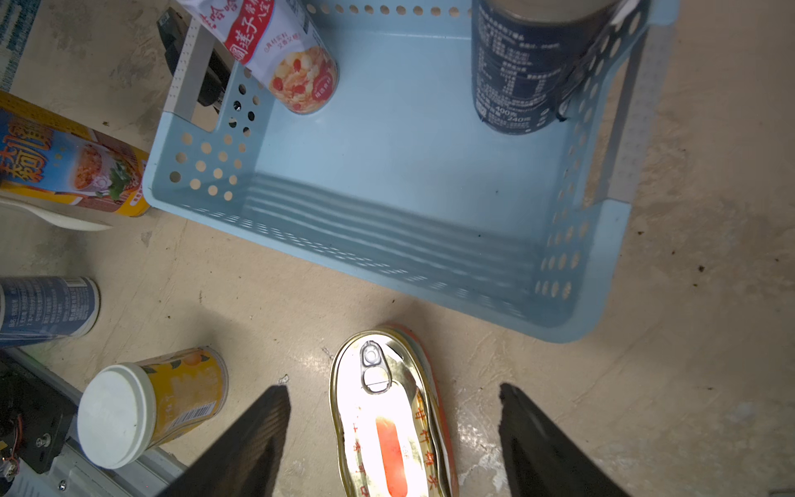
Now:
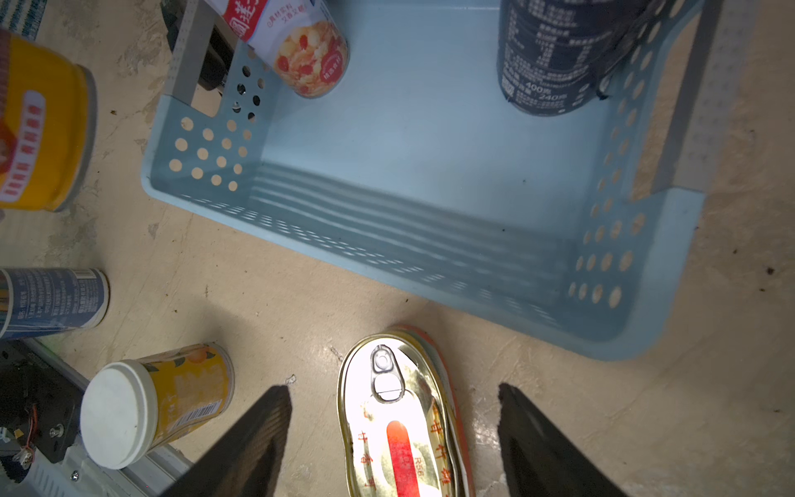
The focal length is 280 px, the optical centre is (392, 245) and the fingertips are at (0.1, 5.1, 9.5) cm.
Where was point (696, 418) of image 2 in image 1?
[645, 397]
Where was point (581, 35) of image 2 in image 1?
[536, 71]
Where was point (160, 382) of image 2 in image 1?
[158, 383]
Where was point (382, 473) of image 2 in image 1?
[372, 460]
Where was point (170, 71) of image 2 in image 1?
[172, 89]
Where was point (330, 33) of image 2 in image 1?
[321, 57]
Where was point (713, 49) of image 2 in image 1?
[635, 88]
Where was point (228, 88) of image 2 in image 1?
[225, 105]
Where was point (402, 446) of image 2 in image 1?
[389, 433]
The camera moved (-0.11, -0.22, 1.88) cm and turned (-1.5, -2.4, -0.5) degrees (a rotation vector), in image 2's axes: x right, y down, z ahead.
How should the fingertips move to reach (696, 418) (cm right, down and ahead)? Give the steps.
In image 1: (645, 397)
Lens distortion: small
With the camera's turn undone = (645, 397) rotated by (1.5, 2.4, 0.5) degrees = (662, 396)
Shift in x = 662 − 696 = -34 px
Pixels from centre = 662 − 392 = 270 px
Depth = (focal length × move right − pixels from centre × move ahead) ÷ shift = (280 × (-0.11) − 270 × 1.88) ÷ (-34) = (-30.8 − 507.6) ÷ (-34) = -538.4 ÷ (-34) = 15.8 cm
Right of the camera ≈ 17.3 cm
Down from the camera ≈ 9.1 cm
From the fingertips = (right, down, depth) − fingertips = (17.3, 9.1, 15.8) − (0.1, 5.1, 9.5) = (17.2, 4.0, 6.3) cm
Would closing now pinch that exact spot? no
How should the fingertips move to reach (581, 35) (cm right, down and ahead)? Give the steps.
In image 1: (536, 71)
Lens distortion: small
With the camera's turn undone = (536, 71) rotated by (1.5, 2.4, 0.5) degrees = (555, 58)
Shift in x = 555 − 581 = -26 px
Pixels from centre = 555 − 392 = 163 px
Depth = (focal length × move right − pixels from centre × move ahead) ÷ shift = (280 × (-0.11) − 163 × 1.88) ÷ (-26) = (-30.8 − 306.44) ÷ (-26) = -337.24 ÷ (-26) = 13.0 cm
Right of the camera ≈ 8.8 cm
Down from the camera ≈ -9.2 cm
From the fingertips = (right, down, depth) − fingertips = (8.8, -9.2, 13.0) − (0.1, 5.1, 9.5) = (8.7, -14.3, 3.5) cm
Would closing now pinch that exact spot? no
